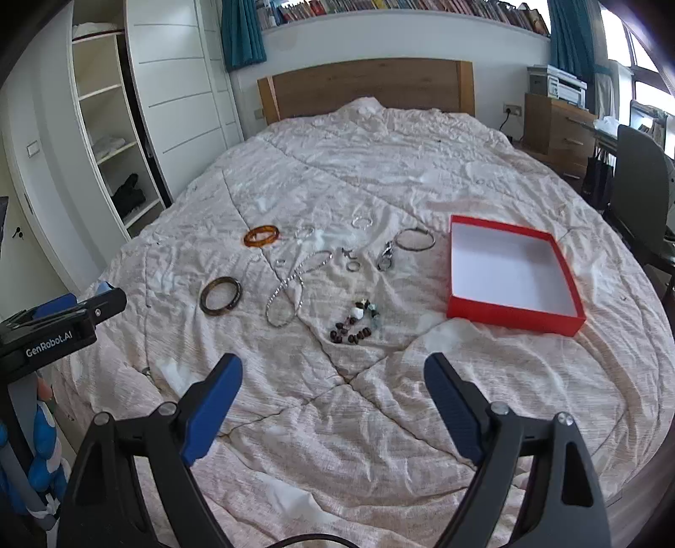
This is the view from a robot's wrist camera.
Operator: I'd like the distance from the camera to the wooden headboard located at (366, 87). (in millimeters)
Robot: About 1411 mm from the camera.
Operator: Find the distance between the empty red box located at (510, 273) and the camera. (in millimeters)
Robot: It's about 341 mm away.
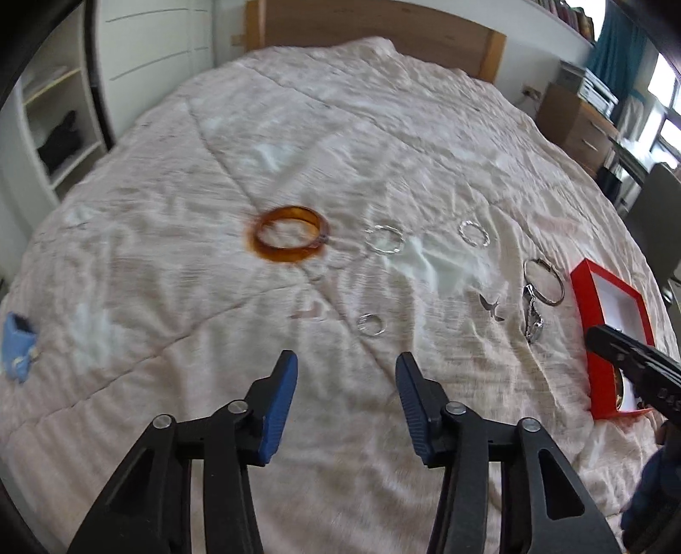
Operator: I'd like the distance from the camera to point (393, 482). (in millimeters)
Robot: About 145 mm from the camera.
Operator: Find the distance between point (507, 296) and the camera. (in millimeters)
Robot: It's about 227 mm away.
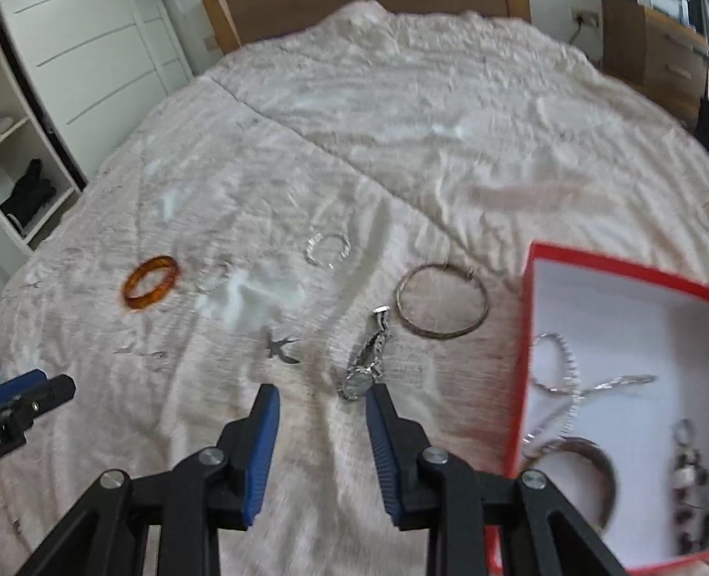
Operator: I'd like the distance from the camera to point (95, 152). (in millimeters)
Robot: About 945 mm from the camera.
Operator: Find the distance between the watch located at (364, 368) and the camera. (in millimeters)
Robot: It's about 215 mm away.
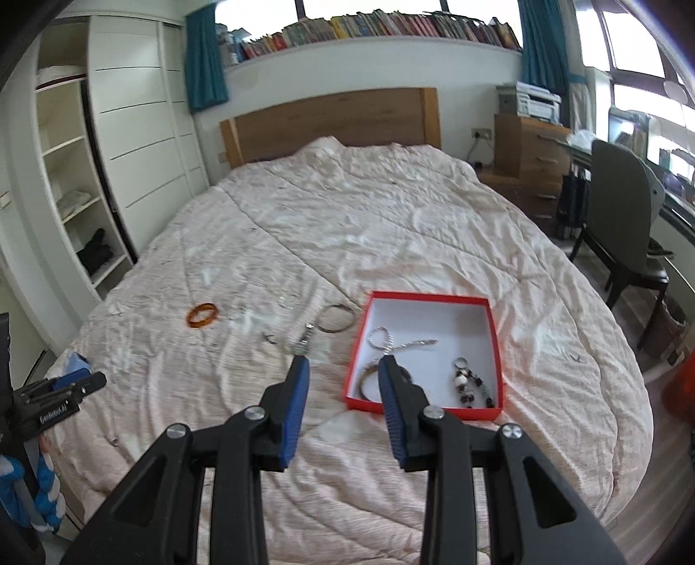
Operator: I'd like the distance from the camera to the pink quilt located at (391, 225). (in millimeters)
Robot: About 740 mm from the camera.
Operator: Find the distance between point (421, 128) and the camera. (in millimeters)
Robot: It's about 1522 mm away.
